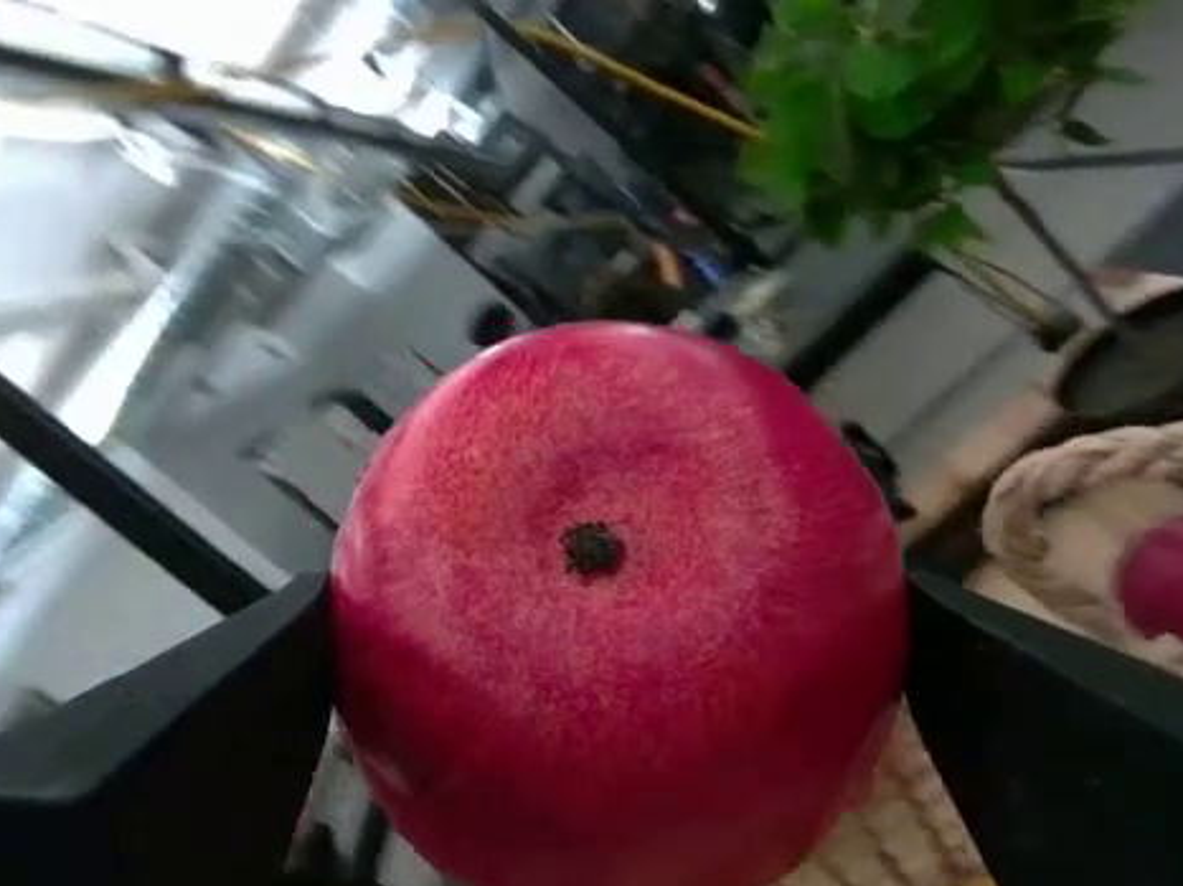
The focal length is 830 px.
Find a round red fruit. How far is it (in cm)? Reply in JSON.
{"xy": [618, 610], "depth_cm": 8.6}
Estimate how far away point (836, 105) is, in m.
0.43
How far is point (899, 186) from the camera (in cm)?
45.7
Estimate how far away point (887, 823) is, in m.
0.43
